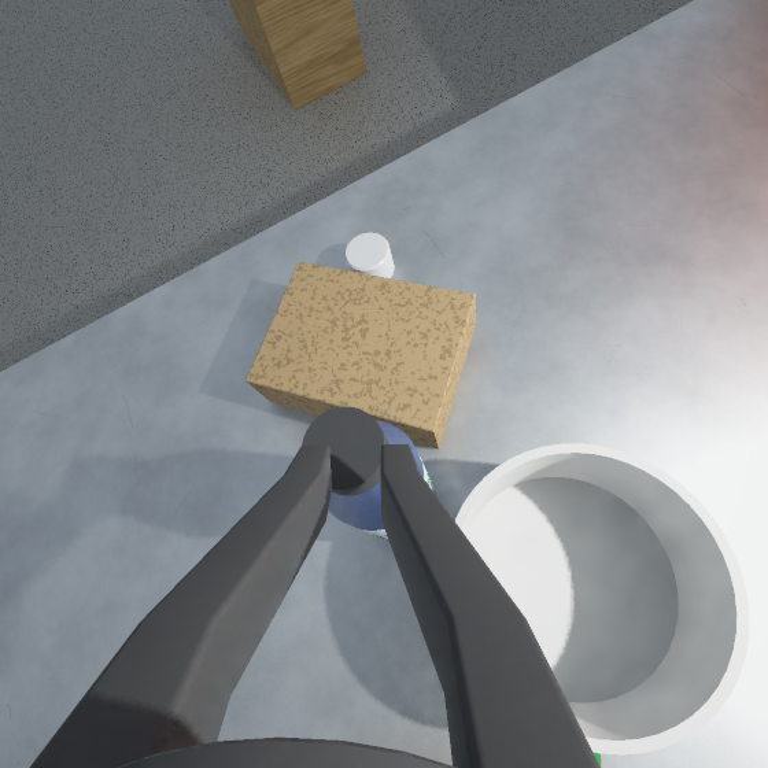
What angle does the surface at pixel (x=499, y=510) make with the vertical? 90 deg
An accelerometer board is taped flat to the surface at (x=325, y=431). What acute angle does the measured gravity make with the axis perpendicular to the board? 0 deg
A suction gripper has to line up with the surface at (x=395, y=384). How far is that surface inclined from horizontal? 0 deg
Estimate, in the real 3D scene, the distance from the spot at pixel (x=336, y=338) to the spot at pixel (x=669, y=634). 24.4 centimeters
